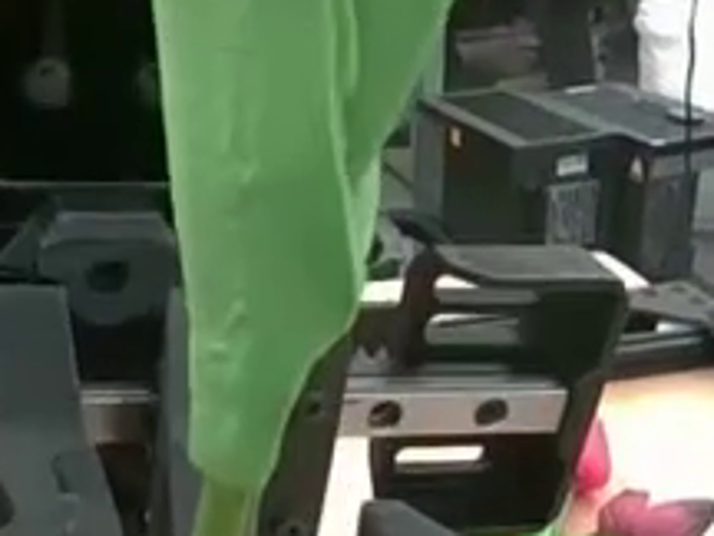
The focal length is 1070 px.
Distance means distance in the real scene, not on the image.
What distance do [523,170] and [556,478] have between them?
2.068 m

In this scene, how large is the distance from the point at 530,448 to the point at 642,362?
0.510m

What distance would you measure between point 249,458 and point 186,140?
0.109 ft

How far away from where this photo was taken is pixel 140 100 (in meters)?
0.179

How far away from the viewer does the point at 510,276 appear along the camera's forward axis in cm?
18.9

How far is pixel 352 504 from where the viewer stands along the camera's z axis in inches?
22.47

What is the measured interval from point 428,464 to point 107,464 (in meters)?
0.065

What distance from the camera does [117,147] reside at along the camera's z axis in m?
0.183

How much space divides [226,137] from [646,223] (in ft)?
7.456

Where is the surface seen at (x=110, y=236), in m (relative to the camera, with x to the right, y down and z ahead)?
(-0.041, -0.005, 0.177)

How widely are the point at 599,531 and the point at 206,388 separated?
0.454m

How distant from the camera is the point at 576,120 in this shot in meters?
2.393

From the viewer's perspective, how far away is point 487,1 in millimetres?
3420

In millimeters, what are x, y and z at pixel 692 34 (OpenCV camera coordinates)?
(765, -542, 2791)

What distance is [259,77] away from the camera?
9.5cm

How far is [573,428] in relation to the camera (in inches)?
8.05

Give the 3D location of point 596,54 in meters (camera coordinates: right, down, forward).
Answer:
(0.661, -0.604, 3.344)

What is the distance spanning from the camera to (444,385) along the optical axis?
19.2 cm
